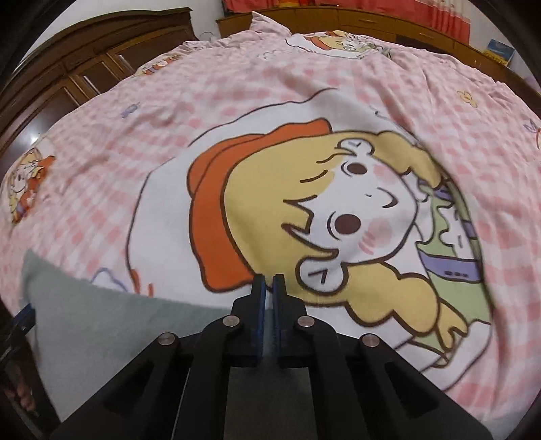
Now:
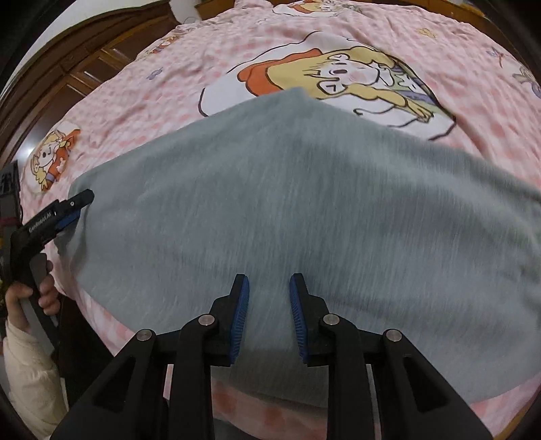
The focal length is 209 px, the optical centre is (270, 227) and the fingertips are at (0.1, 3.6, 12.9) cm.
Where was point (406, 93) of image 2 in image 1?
[445, 267]
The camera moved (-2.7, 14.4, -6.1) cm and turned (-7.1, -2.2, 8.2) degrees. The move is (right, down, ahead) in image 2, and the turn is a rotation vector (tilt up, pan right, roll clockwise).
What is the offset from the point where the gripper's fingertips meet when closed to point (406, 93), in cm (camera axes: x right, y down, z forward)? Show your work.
In image 1: (445, 267)
Lens distortion: too large to triangulate
Depth by eye ≈ 15.7 cm
Right of the camera ≈ 14.9 cm
Down from the camera ≈ -14.6 cm
From the fingertips = (right, down, depth) - fingertips = (14.9, -14.6, 15.7) - (0.1, 3.6, 12.9) = (14.8, -18.2, 2.8) cm
If I closed now, would that point be between the fingertips? no
